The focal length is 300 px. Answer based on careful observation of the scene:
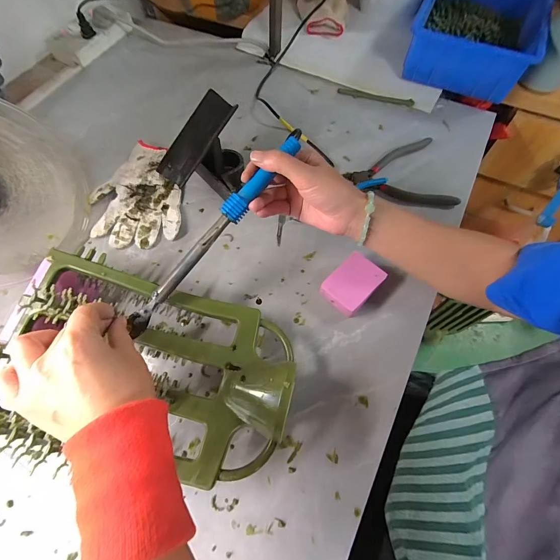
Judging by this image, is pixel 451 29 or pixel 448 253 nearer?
pixel 448 253

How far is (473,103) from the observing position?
593mm

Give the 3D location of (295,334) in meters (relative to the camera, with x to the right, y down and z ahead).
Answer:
(0.020, 0.069, 0.388)

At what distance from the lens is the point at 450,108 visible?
558 millimetres

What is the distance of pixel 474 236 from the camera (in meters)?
0.352

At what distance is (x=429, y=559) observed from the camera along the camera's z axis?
10.42 inches

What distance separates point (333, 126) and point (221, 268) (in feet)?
1.112

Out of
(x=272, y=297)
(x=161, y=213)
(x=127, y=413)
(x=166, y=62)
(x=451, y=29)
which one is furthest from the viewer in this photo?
(x=166, y=62)

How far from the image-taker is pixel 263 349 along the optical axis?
0.384 meters

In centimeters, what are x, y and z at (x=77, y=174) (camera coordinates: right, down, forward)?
(-28.1, -14.6, 42.3)

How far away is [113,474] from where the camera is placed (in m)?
0.188

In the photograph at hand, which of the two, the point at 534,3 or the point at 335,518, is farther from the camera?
the point at 534,3

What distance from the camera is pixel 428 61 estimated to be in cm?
53.0

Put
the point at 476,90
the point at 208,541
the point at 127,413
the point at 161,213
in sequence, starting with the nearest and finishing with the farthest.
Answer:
the point at 127,413, the point at 208,541, the point at 161,213, the point at 476,90

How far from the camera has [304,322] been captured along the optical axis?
0.395m

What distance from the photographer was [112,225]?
46.3cm

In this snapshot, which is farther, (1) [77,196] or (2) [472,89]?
(2) [472,89]

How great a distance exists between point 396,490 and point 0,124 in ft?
1.963

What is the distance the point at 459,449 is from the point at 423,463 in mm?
44

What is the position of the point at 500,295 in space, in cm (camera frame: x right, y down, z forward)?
(23.5, 1.6, 32.3)

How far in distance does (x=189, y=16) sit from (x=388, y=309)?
0.833 meters

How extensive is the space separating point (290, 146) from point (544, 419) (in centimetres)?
30.7

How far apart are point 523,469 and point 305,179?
283 mm
